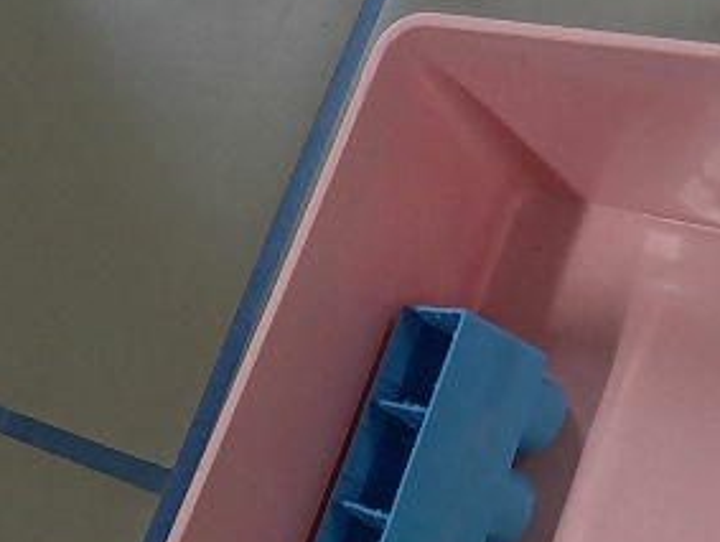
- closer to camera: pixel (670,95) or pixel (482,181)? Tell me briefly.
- Of pixel (482,181) and pixel (670,95), the one nearer the lens is pixel (670,95).
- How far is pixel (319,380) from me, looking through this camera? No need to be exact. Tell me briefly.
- The distance from the camera to pixel (319,380) is 350 mm.
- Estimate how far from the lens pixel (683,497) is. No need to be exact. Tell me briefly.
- The z-distance from the camera to pixel (683,497) is 358 mm.
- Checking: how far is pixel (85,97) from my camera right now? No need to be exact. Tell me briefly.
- In this image, the depth of pixel (85,97) is roughly 555 mm.
